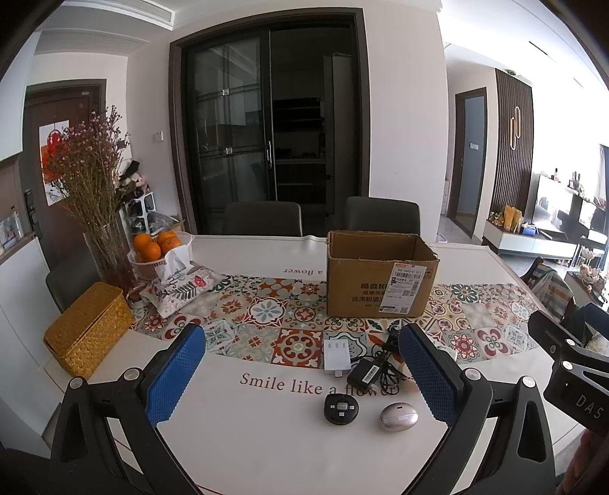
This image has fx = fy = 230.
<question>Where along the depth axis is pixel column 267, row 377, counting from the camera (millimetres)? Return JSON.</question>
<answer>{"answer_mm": 387}</answer>
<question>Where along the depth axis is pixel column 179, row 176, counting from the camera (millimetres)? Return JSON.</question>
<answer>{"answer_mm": 1726}</answer>
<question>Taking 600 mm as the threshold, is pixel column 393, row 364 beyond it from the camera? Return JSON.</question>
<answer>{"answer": false}</answer>
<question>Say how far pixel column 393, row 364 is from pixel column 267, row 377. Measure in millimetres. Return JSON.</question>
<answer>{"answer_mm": 240}</answer>
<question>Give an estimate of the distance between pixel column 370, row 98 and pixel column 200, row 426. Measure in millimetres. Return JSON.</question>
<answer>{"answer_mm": 1807}</answer>
